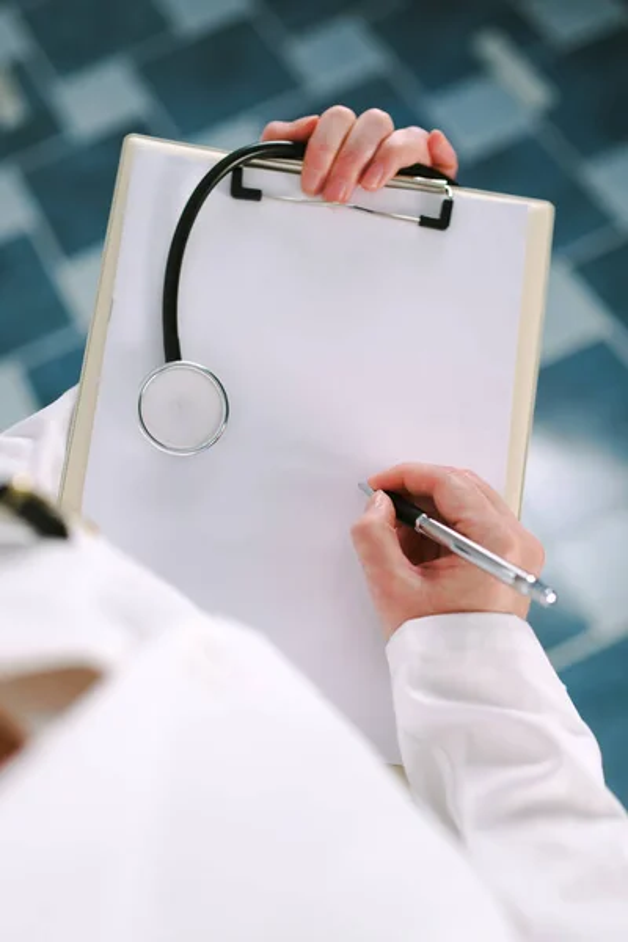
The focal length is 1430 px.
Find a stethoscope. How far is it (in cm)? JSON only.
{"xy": [189, 383], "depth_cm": 71.2}
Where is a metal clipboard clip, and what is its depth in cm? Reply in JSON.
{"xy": [397, 182], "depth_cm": 73.9}
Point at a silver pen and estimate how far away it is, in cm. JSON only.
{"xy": [470, 550], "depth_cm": 65.6}
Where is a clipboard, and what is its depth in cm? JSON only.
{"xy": [277, 173], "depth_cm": 73.7}
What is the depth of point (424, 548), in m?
0.714
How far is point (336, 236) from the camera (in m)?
0.733
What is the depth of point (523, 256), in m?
0.739
